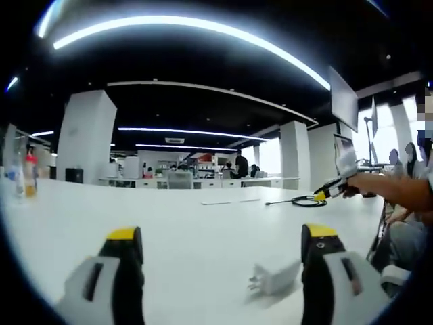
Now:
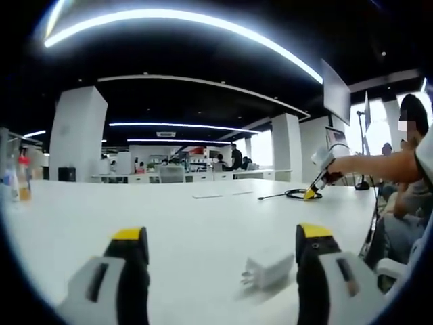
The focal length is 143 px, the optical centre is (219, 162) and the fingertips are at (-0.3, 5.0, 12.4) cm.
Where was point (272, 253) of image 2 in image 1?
[279, 259]
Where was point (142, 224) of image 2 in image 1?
[138, 224]
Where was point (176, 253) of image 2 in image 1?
[180, 257]
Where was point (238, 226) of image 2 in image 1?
[245, 233]
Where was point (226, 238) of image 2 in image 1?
[233, 245]
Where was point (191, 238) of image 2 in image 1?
[196, 243]
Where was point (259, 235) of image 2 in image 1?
[266, 242]
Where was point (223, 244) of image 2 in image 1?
[230, 250]
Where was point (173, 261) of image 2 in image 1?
[176, 264]
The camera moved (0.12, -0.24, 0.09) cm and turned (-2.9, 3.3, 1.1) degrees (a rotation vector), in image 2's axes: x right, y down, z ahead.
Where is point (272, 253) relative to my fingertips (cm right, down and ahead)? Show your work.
In image 1: (279, 259)
Lens distortion: too large to triangulate
Depth by eye ≈ 12.3 cm
Right of the camera ≈ 5.6 cm
Down from the camera ≈ 9.7 cm
Offset = (right, down, depth) - fingertips = (5.6, 9.7, 12.3) - (-0.3, 5.0, 12.4) = (5.9, 4.7, -0.1) cm
Between the fingers? no
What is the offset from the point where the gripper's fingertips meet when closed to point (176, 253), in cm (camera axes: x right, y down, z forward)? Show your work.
In image 1: (180, 257)
Lens distortion: too large to triangulate
Depth by eye ≈ 18.2 cm
Right of the camera ≈ -6.7 cm
Down from the camera ≈ 14.2 cm
Offset = (right, down, depth) - fingertips = (-6.7, 14.2, 18.2) - (-0.3, 5.0, 12.4) = (-6.4, 9.2, 5.8) cm
Between the fingers? no
